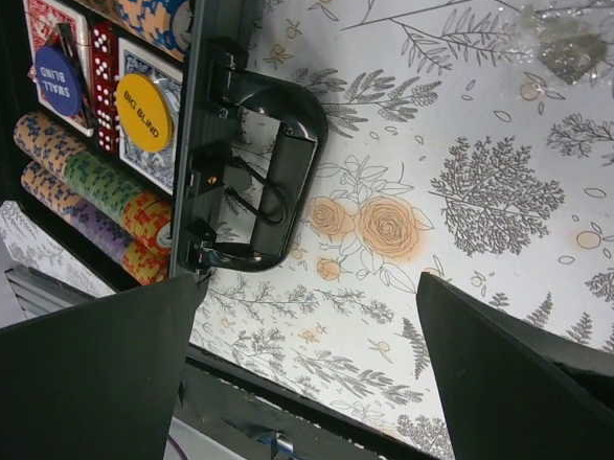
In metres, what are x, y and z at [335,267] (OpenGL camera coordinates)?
(0.019, -0.025, -0.273)

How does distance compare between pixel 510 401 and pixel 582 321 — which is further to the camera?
pixel 582 321

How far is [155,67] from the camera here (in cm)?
25.1

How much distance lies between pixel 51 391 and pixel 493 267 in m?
0.203

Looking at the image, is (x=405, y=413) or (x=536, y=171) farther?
(x=405, y=413)

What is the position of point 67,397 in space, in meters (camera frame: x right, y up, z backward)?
(-0.042, -0.029, -0.070)

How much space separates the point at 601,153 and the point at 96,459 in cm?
20.1

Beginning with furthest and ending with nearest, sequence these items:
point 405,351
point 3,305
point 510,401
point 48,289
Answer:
point 3,305 → point 48,289 → point 405,351 → point 510,401

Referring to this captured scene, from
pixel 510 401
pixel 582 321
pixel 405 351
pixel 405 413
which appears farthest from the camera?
pixel 405 413

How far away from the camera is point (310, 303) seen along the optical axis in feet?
0.992

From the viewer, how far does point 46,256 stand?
0.547m

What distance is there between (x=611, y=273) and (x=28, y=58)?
1.345 ft

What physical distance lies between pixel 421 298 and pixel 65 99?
0.937ft

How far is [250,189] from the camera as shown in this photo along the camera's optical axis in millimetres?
283

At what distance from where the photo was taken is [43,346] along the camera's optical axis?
6.9 centimetres

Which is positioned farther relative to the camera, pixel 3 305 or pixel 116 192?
pixel 3 305

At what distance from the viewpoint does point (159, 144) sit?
257 mm

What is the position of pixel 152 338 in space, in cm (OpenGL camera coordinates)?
(-4.1, -2.9, -10.8)

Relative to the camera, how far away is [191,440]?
1.719 feet

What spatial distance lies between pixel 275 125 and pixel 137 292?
16.4 centimetres

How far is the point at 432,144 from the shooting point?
205mm

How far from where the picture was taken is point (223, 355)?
0.402 m

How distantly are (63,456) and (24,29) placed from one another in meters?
0.347
